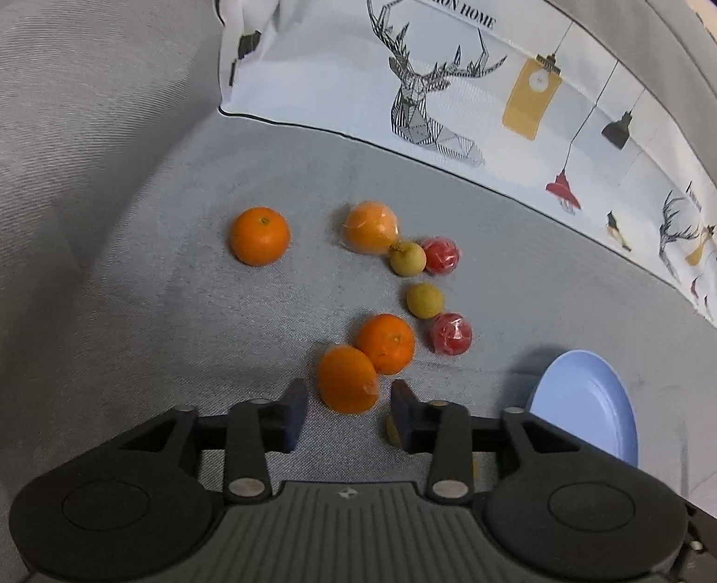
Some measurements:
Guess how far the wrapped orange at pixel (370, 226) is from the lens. Looks like 238 millimetres.
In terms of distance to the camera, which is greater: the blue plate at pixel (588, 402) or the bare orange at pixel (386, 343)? The blue plate, it's more distant.
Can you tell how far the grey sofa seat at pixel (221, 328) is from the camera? 202 millimetres or so.
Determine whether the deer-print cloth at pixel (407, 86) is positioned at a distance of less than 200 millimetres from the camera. No
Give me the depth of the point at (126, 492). I'd estimate 48 millimetres.
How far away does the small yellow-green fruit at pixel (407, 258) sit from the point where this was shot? Depth: 252 millimetres.
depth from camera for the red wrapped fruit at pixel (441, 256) Looks like 260 millimetres.
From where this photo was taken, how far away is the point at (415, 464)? Maybe 205 millimetres.
